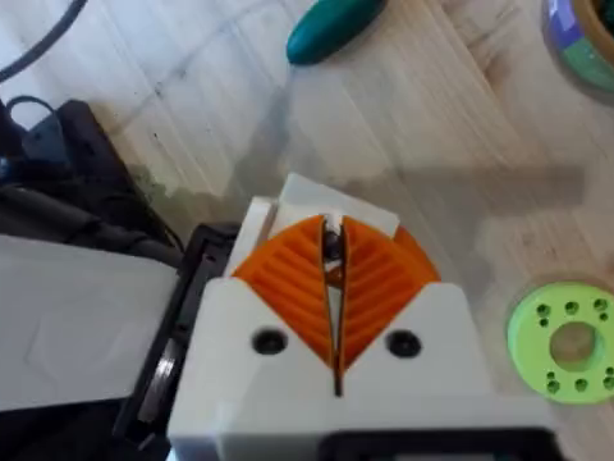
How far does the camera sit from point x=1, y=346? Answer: ~0.167 m
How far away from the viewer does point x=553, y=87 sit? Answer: ~0.334 m
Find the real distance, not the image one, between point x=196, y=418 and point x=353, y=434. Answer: ~0.033 m
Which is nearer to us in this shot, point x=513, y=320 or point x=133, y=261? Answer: Point x=133, y=261
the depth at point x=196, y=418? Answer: ~0.099 m
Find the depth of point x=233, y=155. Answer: ~0.391 m
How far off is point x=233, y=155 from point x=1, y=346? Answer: ~0.250 m
